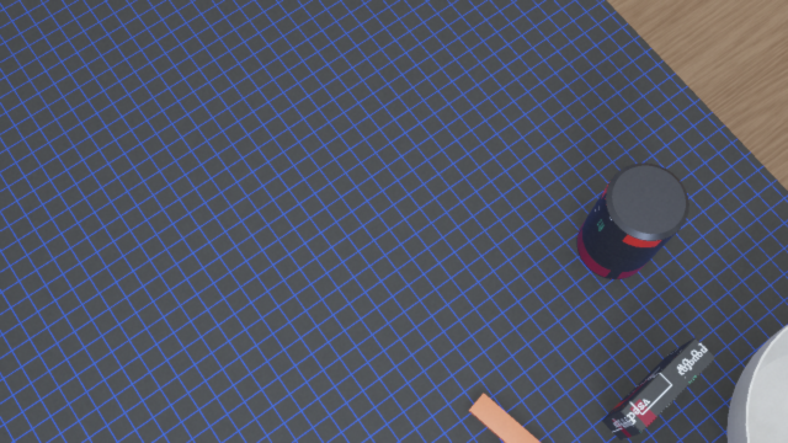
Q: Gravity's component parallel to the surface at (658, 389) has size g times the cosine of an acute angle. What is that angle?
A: about 90 deg
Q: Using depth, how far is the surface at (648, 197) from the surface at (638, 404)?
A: about 164 mm
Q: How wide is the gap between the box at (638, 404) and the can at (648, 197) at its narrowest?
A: about 75 mm
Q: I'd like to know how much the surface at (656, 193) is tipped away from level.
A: about 0 deg
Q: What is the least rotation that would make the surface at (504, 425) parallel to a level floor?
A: about 0 deg
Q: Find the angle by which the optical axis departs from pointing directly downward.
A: about 19 deg
